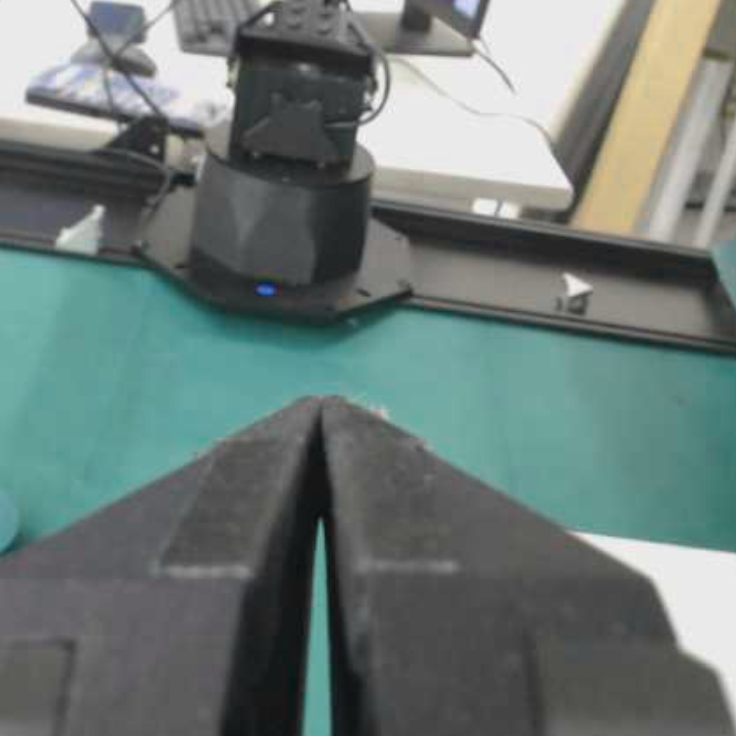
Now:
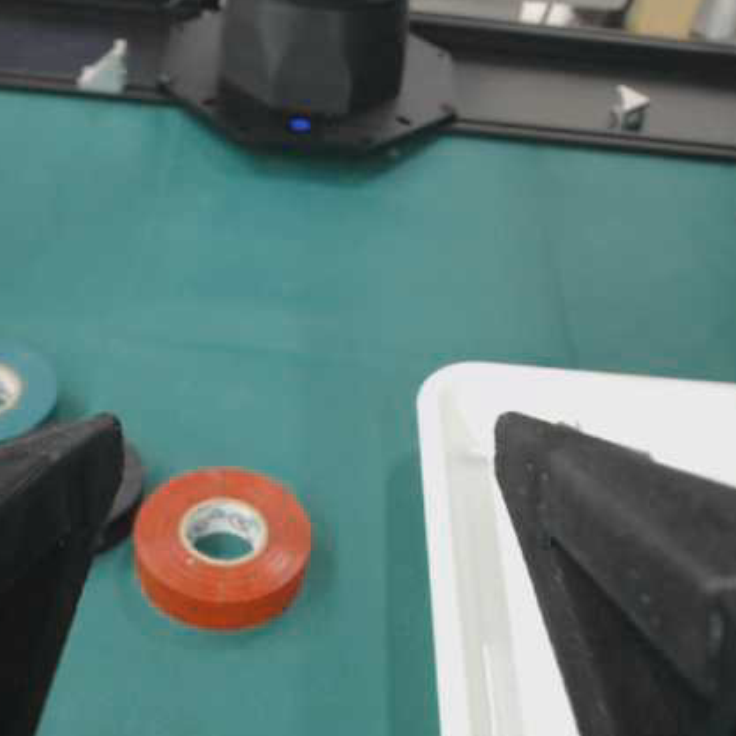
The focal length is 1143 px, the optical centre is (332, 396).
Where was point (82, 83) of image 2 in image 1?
[59, 243]
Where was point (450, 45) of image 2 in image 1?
[408, 230]
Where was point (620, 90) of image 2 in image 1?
[565, 278]
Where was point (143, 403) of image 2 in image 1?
hidden
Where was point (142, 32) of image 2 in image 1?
[118, 202]
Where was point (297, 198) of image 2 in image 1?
[259, 358]
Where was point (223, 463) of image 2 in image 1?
hidden
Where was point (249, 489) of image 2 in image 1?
hidden
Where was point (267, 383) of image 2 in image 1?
hidden
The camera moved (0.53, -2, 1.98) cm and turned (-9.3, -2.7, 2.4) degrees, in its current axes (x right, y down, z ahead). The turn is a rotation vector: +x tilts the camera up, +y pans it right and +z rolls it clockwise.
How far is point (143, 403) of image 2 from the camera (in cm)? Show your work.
Match in image 1: hidden, so can't triangulate
Depth by eye ≈ 54.5 cm
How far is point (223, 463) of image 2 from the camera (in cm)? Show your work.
Match in image 1: hidden, so can't triangulate
Depth by eye ≈ 52.1 cm
